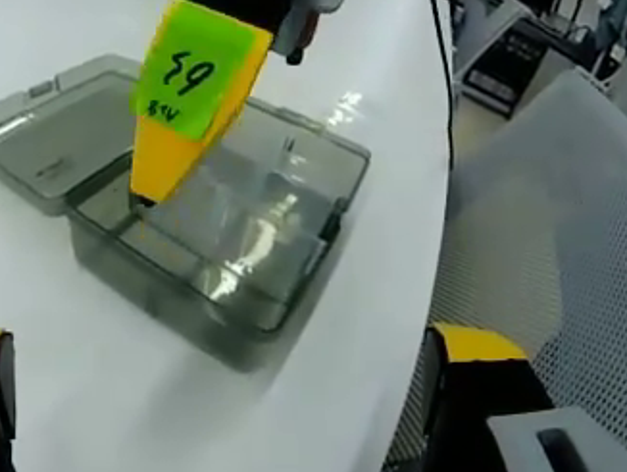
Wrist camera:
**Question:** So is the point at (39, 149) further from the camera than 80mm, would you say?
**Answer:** yes

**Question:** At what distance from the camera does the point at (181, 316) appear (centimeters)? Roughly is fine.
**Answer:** about 19cm

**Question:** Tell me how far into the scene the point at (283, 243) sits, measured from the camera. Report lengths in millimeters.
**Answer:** about 251mm

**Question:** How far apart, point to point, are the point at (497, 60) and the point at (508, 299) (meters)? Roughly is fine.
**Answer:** about 2.98m

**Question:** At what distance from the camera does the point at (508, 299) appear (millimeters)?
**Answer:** about 269mm

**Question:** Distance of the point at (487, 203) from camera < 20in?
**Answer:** yes

